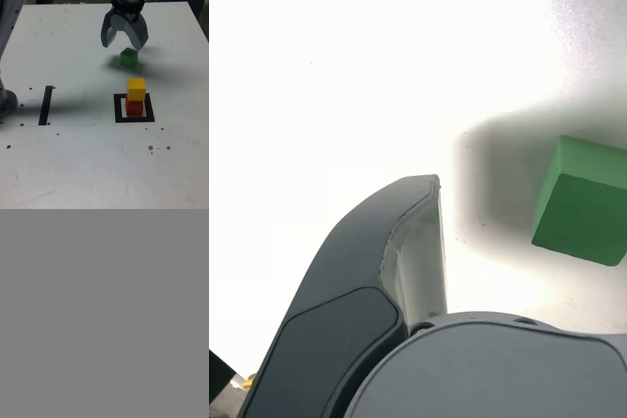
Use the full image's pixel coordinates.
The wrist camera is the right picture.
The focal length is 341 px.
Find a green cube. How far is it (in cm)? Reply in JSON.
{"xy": [595, 211], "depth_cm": 13.7}
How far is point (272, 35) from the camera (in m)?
0.177
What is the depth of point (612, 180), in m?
0.133
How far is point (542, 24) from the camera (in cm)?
14.1
